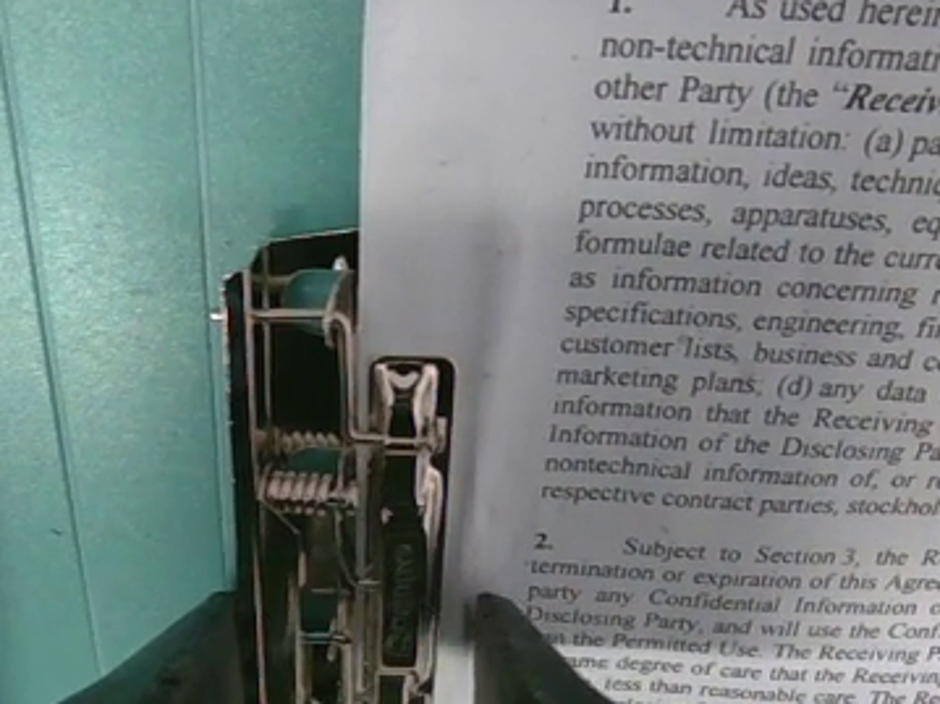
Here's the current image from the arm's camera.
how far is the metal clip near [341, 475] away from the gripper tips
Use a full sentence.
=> The Euclidean distance from the gripper fingertips to the metal clip near [341, 475] is 0.027 m.
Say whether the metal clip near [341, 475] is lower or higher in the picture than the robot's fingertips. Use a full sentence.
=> In the picture, the metal clip near [341, 475] appears higher than the robot's fingertips.
